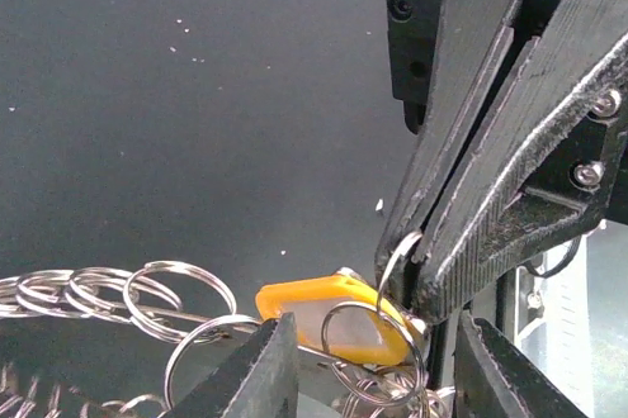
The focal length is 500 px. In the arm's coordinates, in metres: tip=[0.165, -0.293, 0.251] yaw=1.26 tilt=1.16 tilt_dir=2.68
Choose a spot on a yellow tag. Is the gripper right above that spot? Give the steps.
Yellow tag: at (321, 305)
Spot straight below the gripper: (355, 366)
Error right in the image ≈ -0.009 m
Error up in the image ≈ 0.010 m
Image right, in the arm's axes = (cos(yaw), sin(yaw)) = (cos(1.26), sin(1.26)) = (0.306, 0.952)
Image up, in the arm's axes = (-sin(yaw), cos(yaw)) = (-0.952, 0.306)
Move = error right × image right + error up × image up = -0.009 × (0.306, 0.952) + 0.010 × (-0.952, 0.306) = (-0.012, -0.006) m
New position = tip + move = (0.165, -0.293) + (-0.012, -0.006) = (0.153, -0.299) m
Distance to move = √((-0.012)² + (-0.006)²) = 0.013 m
Lined up (within 0.02 m)? 0.013 < 0.02, so yes
